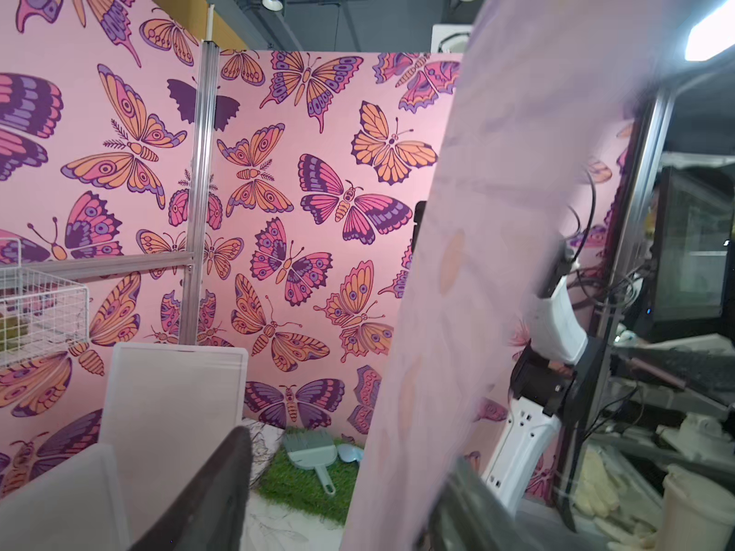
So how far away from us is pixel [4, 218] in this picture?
about 43.9 centimeters

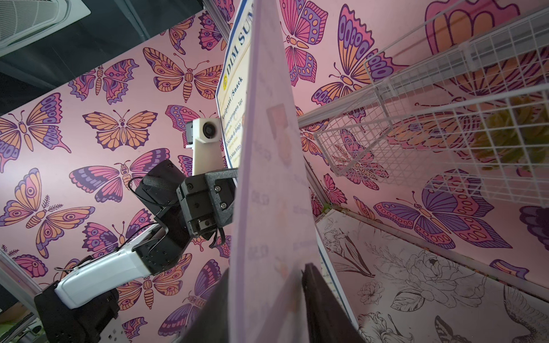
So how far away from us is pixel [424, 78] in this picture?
about 27.3 centimeters

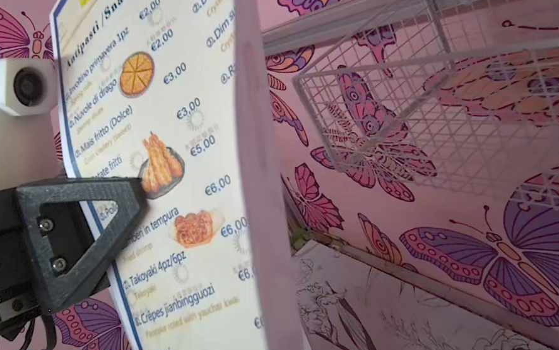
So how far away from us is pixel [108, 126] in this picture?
about 20.8 centimeters

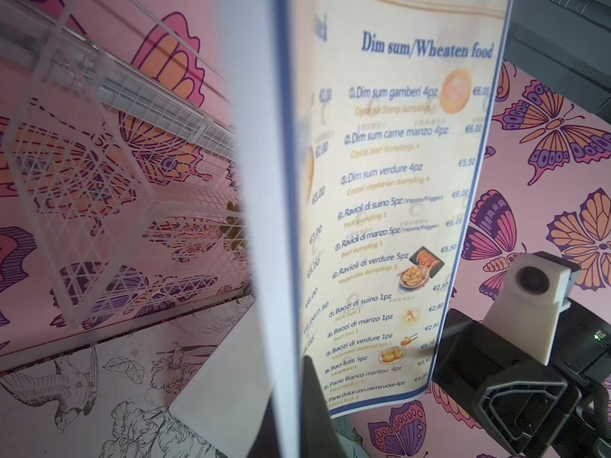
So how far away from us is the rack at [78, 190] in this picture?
about 26.6 centimeters

